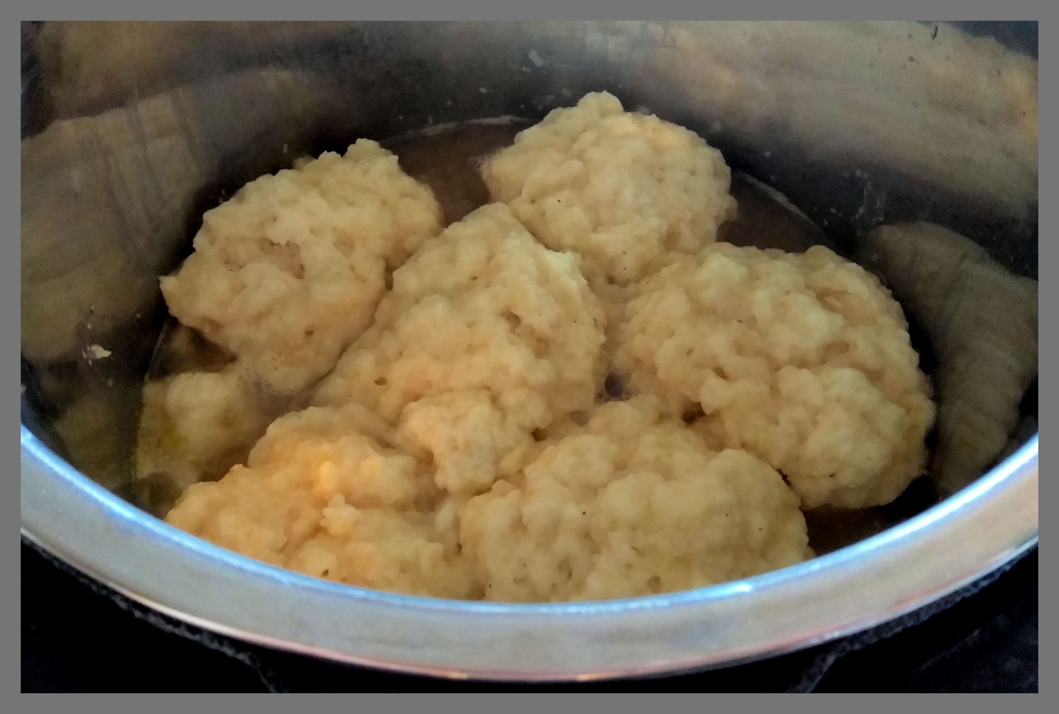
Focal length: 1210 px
sensor-to-lumpy dumpling dough located at column 628, row 514 distance (centimetres): 25
